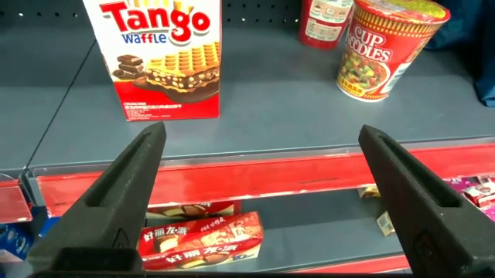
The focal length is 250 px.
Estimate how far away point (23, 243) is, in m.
0.558
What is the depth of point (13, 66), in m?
0.329
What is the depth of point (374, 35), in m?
0.268
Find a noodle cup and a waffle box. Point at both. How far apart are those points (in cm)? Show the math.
Noodle cup: at (387, 46), depth ≈ 26.9 cm
Waffle box: at (158, 57), depth ≈ 23.1 cm
Gap across the image ≈ 23.3 cm
Depth gap = 26.9 − 23.1 = 3.8 cm
Total distance = √(gap across the image² + depth gap²) = √(23.3² + 3.8²) = 23.6 cm
